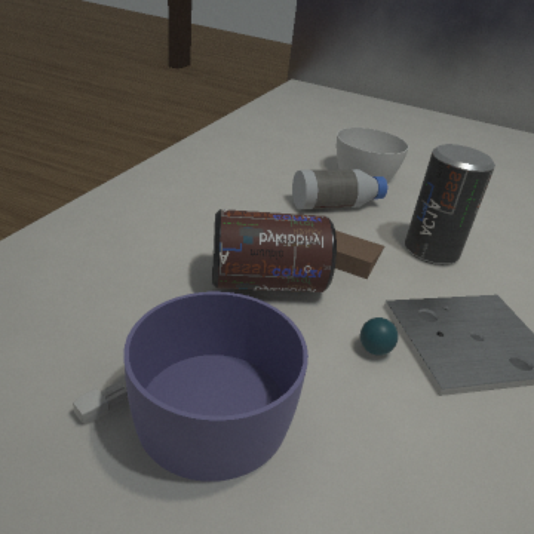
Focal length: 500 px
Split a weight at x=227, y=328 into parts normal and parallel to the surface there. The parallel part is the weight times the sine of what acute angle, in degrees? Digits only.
86
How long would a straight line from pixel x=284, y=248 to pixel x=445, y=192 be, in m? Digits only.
0.20
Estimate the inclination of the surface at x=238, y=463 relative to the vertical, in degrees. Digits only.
7
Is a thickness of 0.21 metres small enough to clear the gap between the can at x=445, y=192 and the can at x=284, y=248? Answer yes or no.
No
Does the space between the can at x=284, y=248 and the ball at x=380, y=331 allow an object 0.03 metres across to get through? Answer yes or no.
Yes
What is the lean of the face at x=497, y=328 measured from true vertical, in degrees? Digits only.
90
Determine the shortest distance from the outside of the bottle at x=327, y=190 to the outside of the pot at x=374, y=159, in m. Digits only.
0.03
